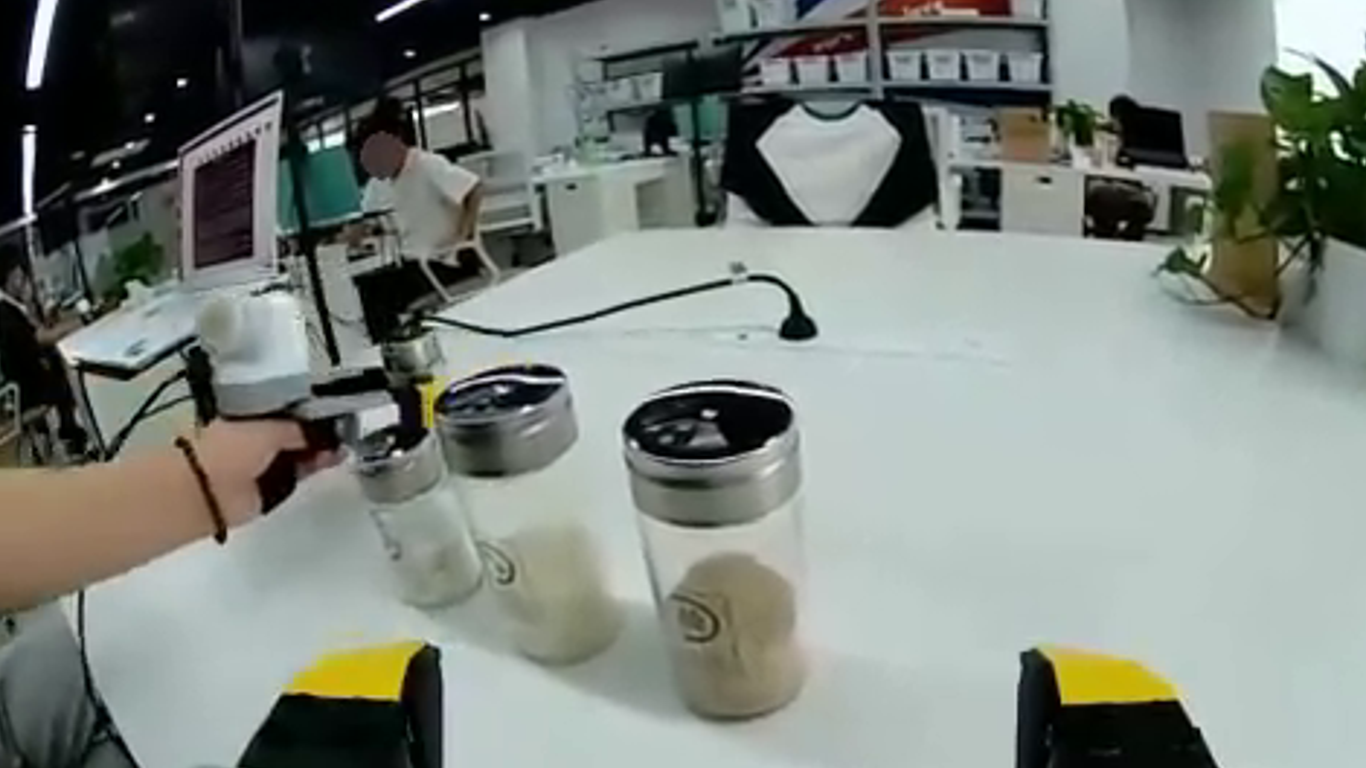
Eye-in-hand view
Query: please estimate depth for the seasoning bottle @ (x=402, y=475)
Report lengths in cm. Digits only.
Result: 24.5
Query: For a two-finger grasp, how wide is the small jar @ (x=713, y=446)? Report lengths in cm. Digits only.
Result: 4.9
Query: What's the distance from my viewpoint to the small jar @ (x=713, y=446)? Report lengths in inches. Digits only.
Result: 6.6
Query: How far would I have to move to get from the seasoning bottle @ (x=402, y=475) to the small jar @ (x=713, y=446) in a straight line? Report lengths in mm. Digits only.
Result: 163
